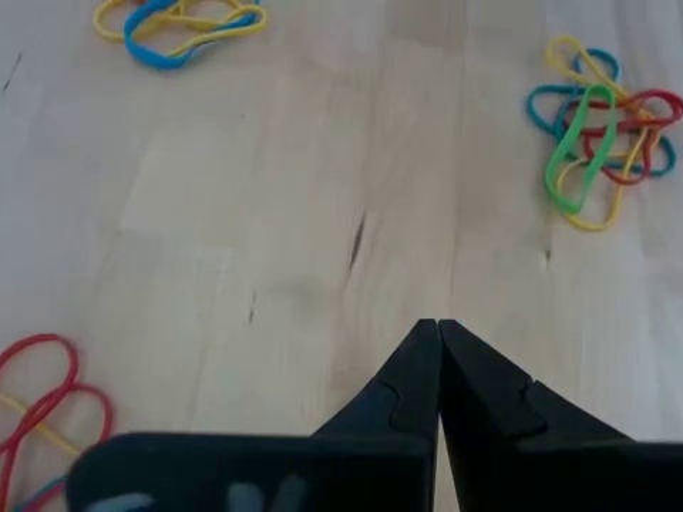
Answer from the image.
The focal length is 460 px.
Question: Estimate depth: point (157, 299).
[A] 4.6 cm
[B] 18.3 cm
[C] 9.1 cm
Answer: B

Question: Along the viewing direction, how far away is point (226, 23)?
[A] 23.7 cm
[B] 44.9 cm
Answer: A

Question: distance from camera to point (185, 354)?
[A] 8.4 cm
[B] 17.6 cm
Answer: B

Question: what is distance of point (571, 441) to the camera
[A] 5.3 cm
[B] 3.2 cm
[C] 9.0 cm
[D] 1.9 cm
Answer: A

